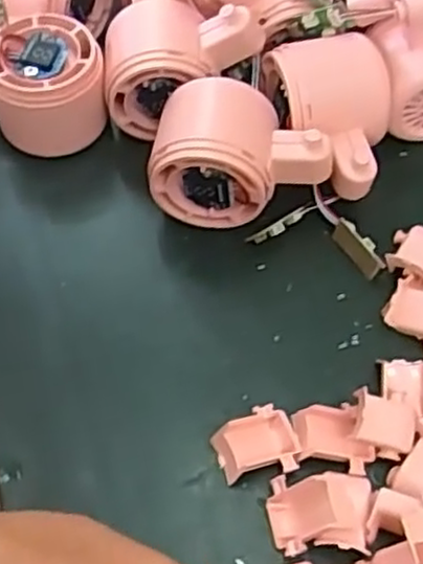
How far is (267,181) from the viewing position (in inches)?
13.95

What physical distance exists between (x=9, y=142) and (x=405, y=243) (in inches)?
8.20

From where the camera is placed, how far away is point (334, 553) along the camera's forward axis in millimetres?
299

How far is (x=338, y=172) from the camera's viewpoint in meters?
0.362

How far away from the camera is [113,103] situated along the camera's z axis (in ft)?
1.267

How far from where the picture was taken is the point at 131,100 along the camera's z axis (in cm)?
39.2

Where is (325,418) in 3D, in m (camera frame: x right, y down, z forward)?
(0.048, 0.057, 0.327)

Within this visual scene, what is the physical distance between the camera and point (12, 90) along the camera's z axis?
1.212ft

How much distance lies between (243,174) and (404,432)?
131 mm

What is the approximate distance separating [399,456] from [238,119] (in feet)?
0.538

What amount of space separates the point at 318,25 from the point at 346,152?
0.070 metres

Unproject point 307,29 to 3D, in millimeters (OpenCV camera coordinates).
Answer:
(48, -127, 383)

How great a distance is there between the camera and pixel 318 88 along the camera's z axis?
0.374 m

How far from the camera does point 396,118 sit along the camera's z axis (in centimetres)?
38.6

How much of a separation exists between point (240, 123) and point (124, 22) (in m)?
0.092

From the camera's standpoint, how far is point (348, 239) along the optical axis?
1.223 feet

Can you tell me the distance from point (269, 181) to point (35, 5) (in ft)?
0.525

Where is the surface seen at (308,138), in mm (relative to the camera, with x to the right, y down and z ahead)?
(45, -66, 355)
